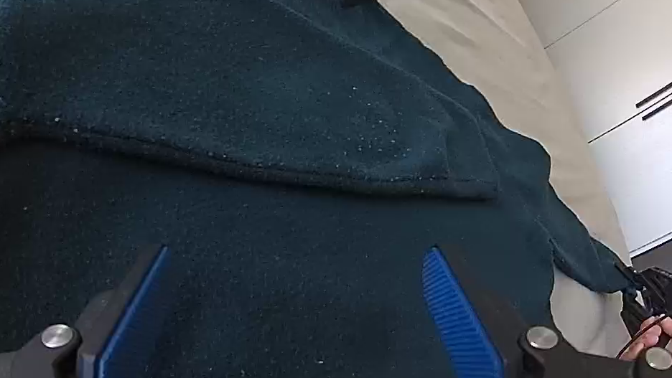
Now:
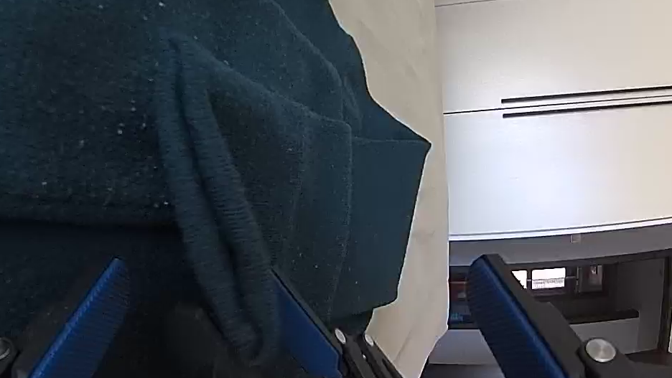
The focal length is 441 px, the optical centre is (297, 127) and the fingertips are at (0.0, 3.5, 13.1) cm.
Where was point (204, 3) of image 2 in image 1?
[374, 83]
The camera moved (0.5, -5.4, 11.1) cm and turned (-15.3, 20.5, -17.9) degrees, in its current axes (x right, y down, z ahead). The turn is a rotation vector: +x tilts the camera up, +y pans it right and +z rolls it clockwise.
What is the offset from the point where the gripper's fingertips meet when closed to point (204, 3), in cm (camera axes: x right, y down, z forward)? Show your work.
Match in image 1: (374, 83)
Lens distortion: too large to triangulate
Estimated depth ≈ 16.1 cm
Right of the camera ≈ -3.6 cm
Down from the camera ≈ -4.8 cm
From the fingertips = (right, down, depth) − fingertips = (-3.6, -4.8, 16.1) − (0.0, 3.5, 13.1) = (-3.6, -8.3, 3.0) cm
Between the fingers? no
